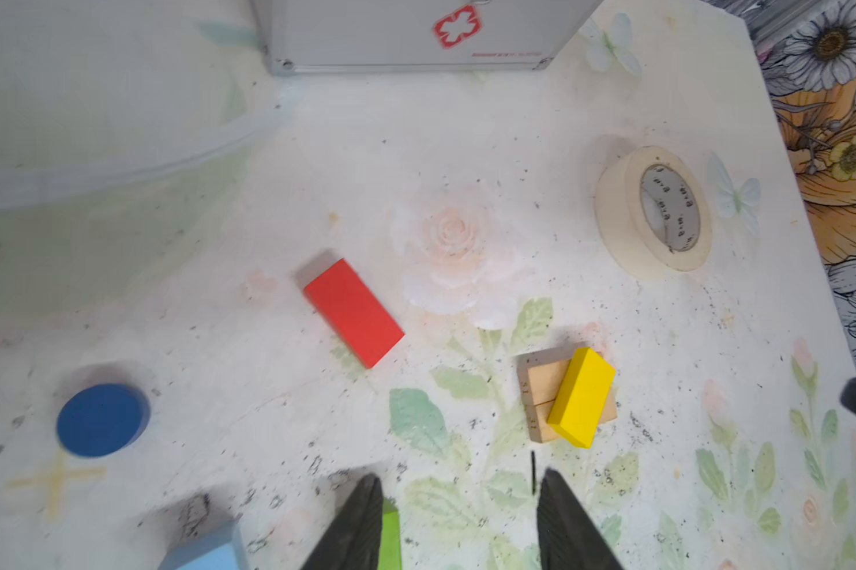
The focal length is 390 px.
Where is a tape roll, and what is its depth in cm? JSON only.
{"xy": [651, 172], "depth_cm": 38.3}
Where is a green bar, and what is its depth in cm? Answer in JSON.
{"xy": [390, 566], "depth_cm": 20.2}
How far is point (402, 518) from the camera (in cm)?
23.7
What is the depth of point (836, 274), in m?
0.60
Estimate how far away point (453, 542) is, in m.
0.25
